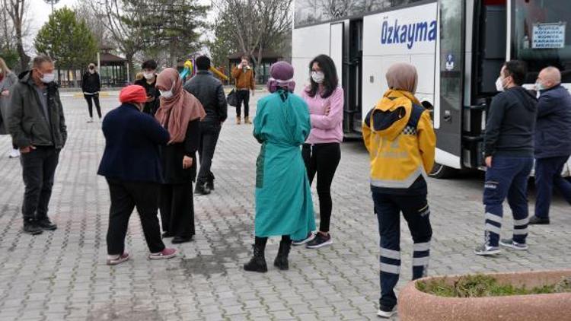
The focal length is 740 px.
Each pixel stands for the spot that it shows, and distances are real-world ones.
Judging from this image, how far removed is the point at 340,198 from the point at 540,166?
9.20 feet

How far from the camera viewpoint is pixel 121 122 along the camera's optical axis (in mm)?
6254

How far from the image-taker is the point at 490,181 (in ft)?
21.9

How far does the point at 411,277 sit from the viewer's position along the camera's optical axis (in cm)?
593

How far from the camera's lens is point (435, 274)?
20.1 feet

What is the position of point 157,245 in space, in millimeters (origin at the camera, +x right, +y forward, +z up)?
(-1154, 6660, -764)

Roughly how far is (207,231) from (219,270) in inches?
60.9

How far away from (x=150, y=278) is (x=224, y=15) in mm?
55366

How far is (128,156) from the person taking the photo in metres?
6.30

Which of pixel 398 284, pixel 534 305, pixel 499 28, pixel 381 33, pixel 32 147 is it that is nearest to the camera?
pixel 534 305

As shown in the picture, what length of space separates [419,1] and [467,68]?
2083 millimetres

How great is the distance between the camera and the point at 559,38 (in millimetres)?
9062

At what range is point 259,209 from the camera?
6.12 meters

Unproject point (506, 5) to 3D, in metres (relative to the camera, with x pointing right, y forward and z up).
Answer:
(2.82, 9.42, 1.97)

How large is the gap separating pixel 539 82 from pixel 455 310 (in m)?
5.03

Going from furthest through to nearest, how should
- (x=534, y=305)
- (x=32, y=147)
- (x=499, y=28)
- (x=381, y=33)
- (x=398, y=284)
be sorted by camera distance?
(x=381, y=33)
(x=499, y=28)
(x=32, y=147)
(x=398, y=284)
(x=534, y=305)

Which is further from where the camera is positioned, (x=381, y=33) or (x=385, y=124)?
(x=381, y=33)

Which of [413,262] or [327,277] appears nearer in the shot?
[413,262]

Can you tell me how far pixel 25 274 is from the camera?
6.29 metres

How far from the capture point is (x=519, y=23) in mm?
9164

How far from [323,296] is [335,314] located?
44 centimetres

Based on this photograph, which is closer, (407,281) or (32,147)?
(407,281)

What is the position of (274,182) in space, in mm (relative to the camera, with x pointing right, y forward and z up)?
(-90, 6051, -184)
